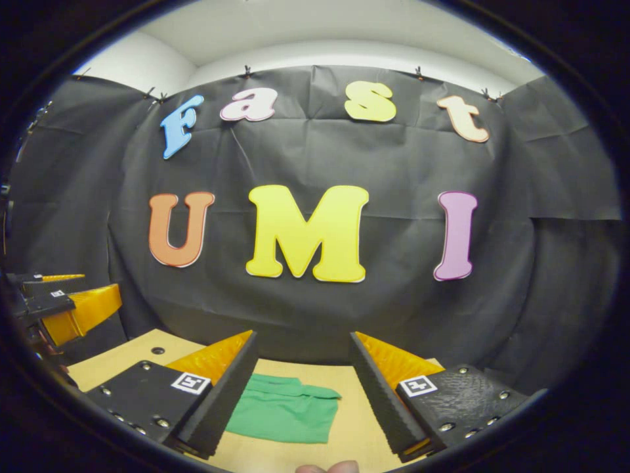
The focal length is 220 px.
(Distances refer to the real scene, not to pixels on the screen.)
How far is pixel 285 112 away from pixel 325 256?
601mm

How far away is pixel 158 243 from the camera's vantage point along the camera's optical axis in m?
0.596

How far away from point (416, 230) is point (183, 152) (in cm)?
87.1

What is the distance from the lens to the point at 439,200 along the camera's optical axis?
0.552 metres

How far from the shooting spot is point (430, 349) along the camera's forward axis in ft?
1.796

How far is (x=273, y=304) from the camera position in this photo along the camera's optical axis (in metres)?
0.576

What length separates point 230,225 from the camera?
0.609 meters

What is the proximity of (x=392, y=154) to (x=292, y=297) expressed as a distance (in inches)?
23.40

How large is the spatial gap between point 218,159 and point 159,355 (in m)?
0.784

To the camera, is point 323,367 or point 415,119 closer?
point 323,367

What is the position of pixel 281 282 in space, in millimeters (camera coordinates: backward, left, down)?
(-583, 94, 150)

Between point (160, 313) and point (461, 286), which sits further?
point (160, 313)

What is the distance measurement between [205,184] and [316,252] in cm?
44.9

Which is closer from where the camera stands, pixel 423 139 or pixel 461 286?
pixel 461 286

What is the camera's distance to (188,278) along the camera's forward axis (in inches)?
23.24

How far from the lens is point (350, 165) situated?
1.979ft

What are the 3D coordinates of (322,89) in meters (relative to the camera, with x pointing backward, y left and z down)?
(-0.645, -0.038, -0.667)

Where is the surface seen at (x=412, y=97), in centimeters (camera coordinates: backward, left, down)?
(-62.7, -41.8, -66.8)

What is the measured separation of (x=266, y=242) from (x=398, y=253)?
1.240 ft

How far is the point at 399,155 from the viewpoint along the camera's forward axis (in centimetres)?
59.9

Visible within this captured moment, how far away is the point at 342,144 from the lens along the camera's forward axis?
61.7 centimetres
